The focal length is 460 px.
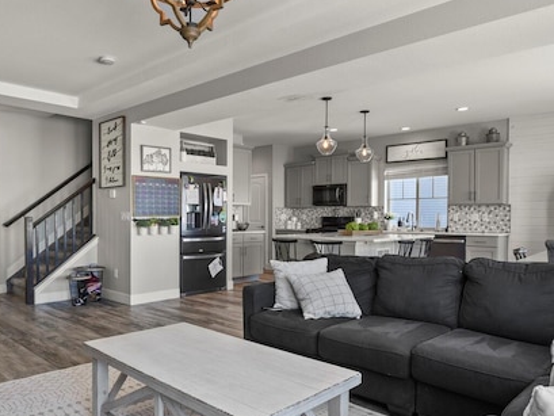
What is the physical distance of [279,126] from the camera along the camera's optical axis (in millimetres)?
7840

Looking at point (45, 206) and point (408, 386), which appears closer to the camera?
point (408, 386)

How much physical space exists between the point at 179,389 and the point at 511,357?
1.68 meters

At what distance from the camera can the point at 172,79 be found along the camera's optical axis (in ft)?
15.5

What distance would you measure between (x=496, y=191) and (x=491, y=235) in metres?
0.67

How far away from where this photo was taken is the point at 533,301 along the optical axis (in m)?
2.80

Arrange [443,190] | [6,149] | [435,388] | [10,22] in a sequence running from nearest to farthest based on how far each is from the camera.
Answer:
[435,388]
[10,22]
[6,149]
[443,190]

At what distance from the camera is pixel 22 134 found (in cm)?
677

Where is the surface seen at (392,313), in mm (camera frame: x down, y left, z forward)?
(749, -800, 3333)

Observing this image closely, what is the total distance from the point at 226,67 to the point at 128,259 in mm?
2932

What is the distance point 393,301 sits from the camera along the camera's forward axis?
334 cm

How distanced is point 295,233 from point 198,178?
3.55 m

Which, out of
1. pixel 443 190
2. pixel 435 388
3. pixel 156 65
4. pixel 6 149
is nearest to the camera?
pixel 435 388

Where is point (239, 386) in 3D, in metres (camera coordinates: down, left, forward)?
(0.76, 0.17, 1.94)

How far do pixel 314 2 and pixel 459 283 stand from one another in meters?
2.17

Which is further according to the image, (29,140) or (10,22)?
(29,140)

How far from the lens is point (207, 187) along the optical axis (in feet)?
22.2

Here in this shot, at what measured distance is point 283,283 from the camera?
3.52 meters

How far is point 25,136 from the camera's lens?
22.3 feet

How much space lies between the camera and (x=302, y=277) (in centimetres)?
344

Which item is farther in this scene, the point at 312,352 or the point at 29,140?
the point at 29,140

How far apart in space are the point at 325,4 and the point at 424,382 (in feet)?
8.27

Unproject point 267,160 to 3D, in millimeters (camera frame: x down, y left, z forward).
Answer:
(-991, 229, 9823)
